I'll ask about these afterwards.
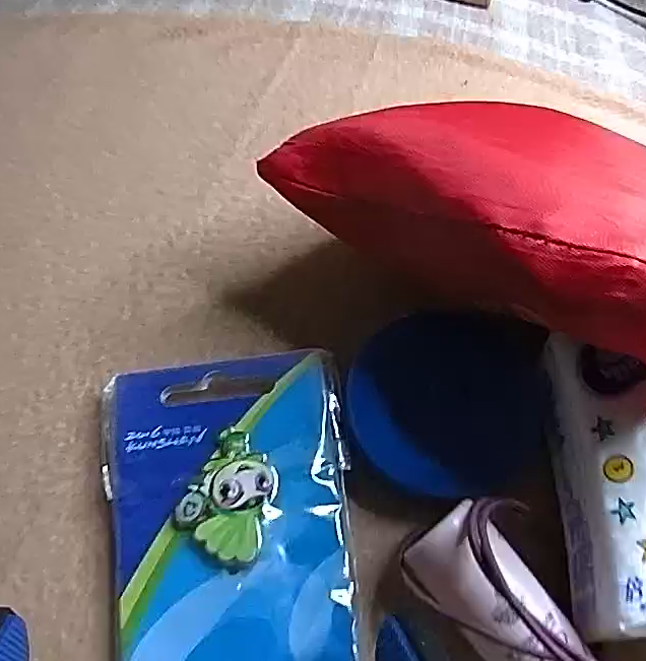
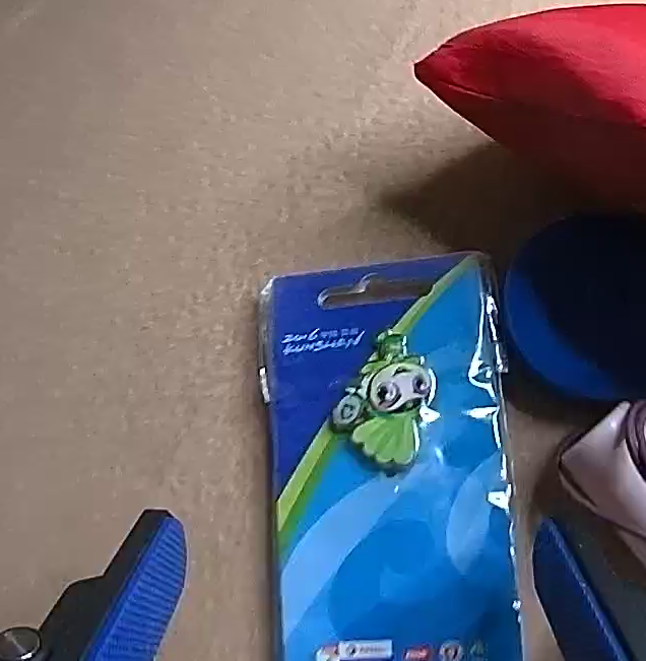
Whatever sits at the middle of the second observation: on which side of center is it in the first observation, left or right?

Left.

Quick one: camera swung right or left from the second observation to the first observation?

Right.

